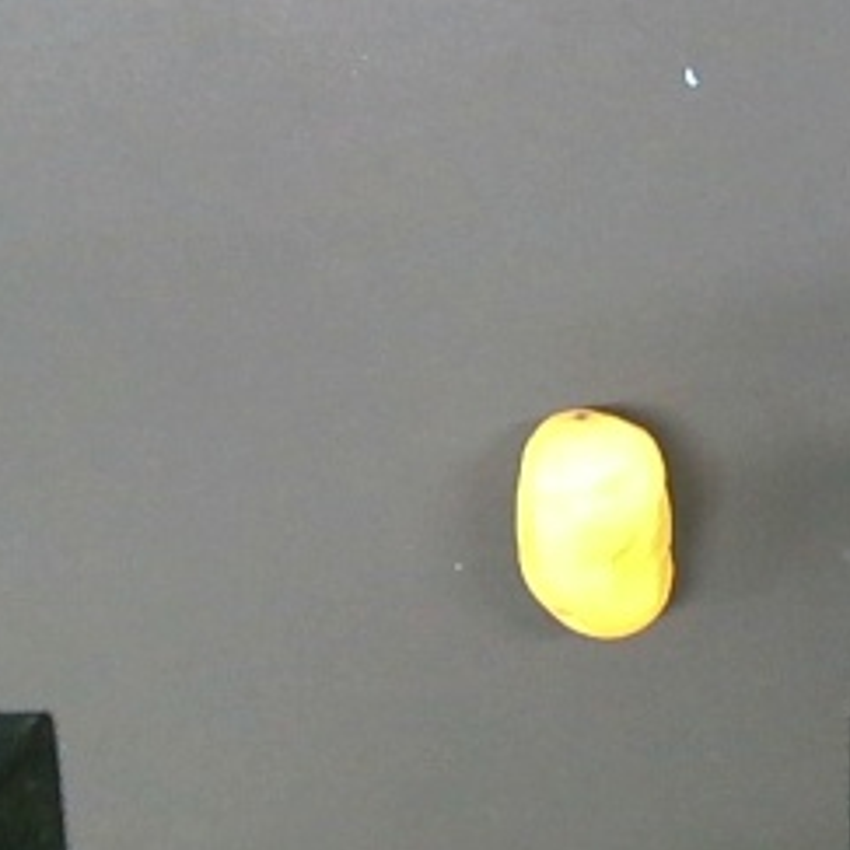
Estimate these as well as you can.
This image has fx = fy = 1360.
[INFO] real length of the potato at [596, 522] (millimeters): 92
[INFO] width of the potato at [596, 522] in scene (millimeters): 60
